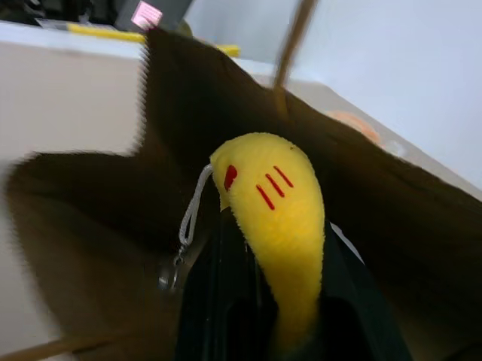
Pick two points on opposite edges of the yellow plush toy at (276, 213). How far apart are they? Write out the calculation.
Physical size ~ 4.8 cm
Edges: (245, 134), (317, 316)
Size in pixels = sqrt((317 - 245)**2 + (316 - 134)**2) = 196 px
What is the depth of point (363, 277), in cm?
6.0
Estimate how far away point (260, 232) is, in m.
0.063
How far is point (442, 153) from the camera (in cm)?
58.9
